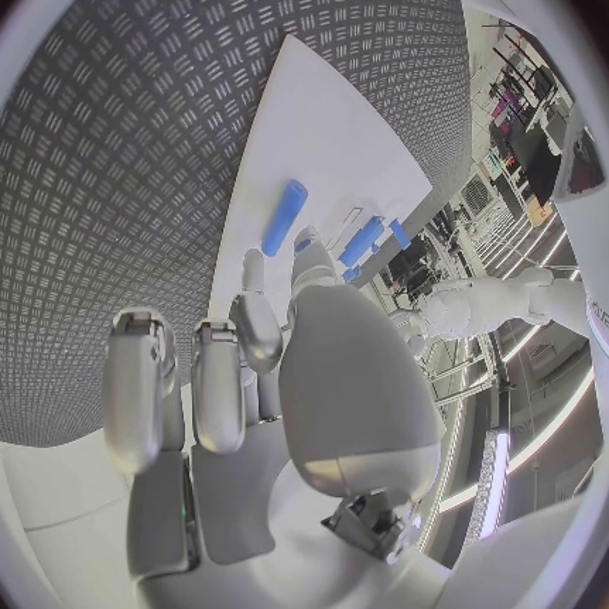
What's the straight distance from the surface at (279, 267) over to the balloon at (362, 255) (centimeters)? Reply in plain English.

I don't see any balloon in this image.

Camera distance of the surface at (123, 296) (centimeters)? Reply in plain English.

It's about 10.0 cm away.

Need depth of the surface at (264, 103) from the camera. Answer in centimeters. Reply in plain English.

The depth is 7.4 cm.

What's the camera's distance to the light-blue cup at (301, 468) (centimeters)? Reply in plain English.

I don't see the light-blue cup anywhere in the frame.

distance camera the peg at (284, 216)
Answer in centimeters. Reply in plain English.

It's roughly 13.1 cm from the lens.

